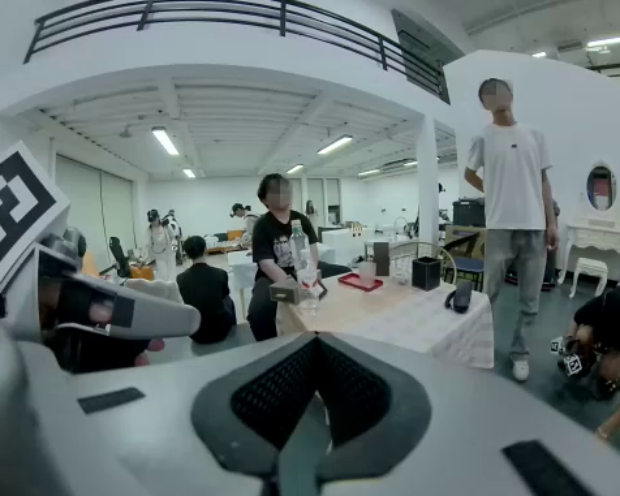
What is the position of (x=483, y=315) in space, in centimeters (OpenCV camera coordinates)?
(58.3, 24.4, 51.8)

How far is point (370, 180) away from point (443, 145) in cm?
210.8

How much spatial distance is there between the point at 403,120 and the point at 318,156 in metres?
2.17

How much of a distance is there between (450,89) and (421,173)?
71.37 inches

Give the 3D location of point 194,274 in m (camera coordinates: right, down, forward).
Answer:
(-0.888, 0.211, 1.414)

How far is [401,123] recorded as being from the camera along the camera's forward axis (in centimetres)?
290.3

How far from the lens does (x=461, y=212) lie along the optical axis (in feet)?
7.14

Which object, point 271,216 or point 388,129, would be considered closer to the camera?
point 271,216

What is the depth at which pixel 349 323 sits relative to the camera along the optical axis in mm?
573

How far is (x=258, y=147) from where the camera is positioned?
3.77m

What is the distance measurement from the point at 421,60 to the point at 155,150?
204.26 inches

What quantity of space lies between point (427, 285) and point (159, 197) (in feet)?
18.90

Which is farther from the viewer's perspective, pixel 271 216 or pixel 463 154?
pixel 463 154

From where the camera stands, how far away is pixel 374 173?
494.2cm

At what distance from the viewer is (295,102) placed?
7.470 feet

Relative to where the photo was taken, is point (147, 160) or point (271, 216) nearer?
point (271, 216)

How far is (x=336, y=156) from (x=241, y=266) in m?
3.52

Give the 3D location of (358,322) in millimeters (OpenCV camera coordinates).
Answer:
(146, 228, 575)

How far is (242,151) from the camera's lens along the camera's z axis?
12.669 ft

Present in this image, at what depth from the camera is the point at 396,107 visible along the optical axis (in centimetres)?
208.1

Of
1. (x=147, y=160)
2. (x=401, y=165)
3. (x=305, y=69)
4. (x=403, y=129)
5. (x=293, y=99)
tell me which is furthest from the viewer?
(x=401, y=165)

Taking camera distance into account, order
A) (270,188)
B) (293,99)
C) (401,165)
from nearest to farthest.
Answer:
(270,188) → (293,99) → (401,165)

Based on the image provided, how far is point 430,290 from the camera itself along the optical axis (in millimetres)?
687
